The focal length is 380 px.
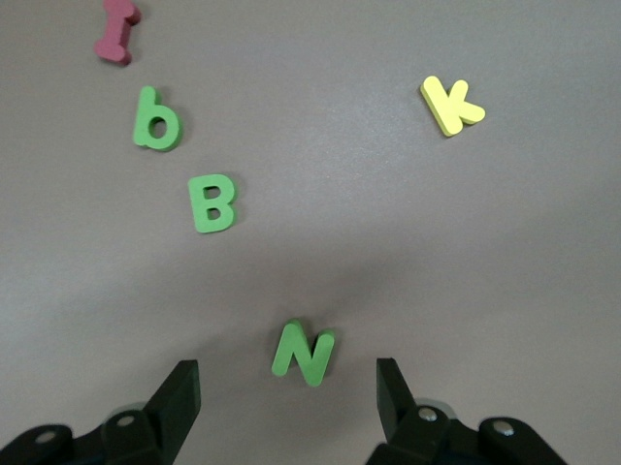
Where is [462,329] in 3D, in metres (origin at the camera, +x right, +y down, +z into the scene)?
(0.086, 0.055, 0.214)

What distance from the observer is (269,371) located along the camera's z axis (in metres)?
0.22

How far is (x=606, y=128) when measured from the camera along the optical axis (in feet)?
0.67

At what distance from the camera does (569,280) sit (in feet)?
0.69

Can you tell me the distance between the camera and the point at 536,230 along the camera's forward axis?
0.21m

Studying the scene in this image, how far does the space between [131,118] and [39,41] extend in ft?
0.22

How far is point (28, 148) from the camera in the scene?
0.21 m

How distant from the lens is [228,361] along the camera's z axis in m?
0.22

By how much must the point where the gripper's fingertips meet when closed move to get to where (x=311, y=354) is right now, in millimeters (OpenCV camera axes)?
(10, 9, 52)

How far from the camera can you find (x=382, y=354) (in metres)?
0.22

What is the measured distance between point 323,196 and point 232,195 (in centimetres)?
5.0

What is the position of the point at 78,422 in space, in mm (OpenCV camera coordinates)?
(-140, 113, 222)

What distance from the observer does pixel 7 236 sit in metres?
0.21

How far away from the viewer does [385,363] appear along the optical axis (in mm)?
143

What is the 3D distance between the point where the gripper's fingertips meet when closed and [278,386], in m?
0.06

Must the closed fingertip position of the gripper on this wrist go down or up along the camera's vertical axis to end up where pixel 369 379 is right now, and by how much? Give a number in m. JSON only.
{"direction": "down", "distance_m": 0.025}

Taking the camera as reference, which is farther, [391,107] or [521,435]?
[391,107]

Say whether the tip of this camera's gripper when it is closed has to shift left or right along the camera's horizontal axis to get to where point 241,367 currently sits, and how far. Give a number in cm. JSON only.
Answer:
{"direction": "left", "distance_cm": 3.1}

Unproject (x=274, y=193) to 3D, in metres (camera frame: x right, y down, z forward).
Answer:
(-0.022, -0.023, 0.211)

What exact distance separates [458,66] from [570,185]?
9.1cm

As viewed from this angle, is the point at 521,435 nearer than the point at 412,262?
Yes

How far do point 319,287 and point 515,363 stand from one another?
0.12 meters

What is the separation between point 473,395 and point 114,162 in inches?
9.69

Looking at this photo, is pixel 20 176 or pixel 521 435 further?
pixel 20 176

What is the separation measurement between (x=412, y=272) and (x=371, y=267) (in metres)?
0.02
